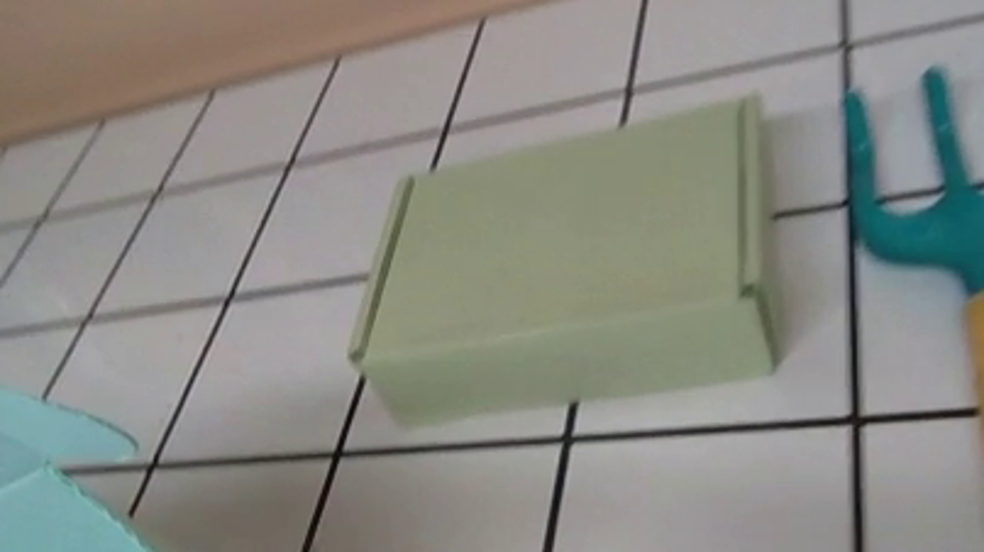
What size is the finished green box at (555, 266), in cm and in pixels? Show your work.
Physical span ≈ 15.2 cm
Opposite edges: (367, 293), (764, 236)
Span in the image = √((764 − 367)² + (293 − 236)²) = 401 px
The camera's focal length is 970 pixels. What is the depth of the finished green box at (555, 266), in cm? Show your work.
Distance from the camera = focal length × physical span ÷ span in the image = 970 × 15.2 ÷ 401 = 36.8 cm
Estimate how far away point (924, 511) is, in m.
0.28
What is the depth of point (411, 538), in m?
0.35
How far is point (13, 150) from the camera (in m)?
0.71
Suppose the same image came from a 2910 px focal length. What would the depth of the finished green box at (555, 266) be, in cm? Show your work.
Distance from the camera = focal length × physical span ÷ span in the image = 2910 × 15.2 ÷ 401 = 110.3 cm
